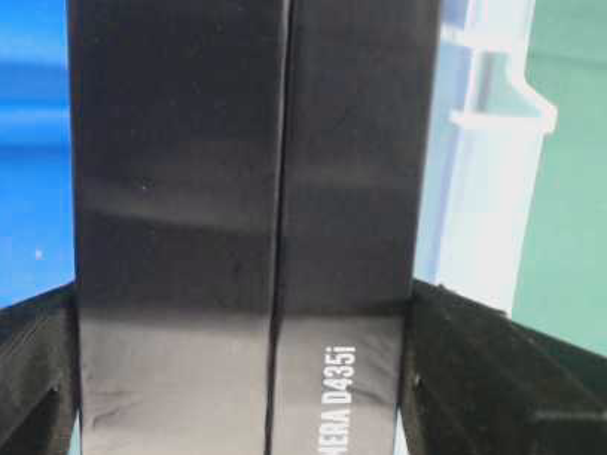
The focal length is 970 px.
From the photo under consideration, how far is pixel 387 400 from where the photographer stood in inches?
5.99

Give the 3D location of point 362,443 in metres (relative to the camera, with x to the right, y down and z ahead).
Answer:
(0.009, 0.034, 0.153)

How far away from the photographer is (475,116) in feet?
0.848

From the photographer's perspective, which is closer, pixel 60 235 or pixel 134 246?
pixel 134 246

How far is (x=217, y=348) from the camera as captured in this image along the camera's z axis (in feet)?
0.477

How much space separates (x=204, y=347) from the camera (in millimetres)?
145

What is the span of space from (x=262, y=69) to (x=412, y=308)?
0.043 meters

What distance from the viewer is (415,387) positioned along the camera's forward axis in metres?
0.147

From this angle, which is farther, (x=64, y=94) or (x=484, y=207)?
(x=64, y=94)

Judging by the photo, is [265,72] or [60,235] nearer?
[265,72]

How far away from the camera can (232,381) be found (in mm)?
148

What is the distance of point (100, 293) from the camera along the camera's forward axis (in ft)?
0.463

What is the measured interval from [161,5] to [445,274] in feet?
0.514

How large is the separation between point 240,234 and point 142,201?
15 millimetres

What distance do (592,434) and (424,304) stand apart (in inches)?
2.02

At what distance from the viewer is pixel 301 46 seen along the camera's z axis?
5.15 inches

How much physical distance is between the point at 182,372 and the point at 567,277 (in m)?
0.326

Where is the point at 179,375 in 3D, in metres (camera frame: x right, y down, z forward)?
(-0.019, 0.023, 0.147)

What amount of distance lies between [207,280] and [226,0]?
0.040 metres

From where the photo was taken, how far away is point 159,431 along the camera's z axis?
150 millimetres

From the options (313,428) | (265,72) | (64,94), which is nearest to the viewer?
(265,72)

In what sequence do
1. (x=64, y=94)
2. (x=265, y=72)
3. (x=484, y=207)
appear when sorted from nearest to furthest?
(x=265, y=72) → (x=484, y=207) → (x=64, y=94)

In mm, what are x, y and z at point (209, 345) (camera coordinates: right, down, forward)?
(-14, 18, 145)
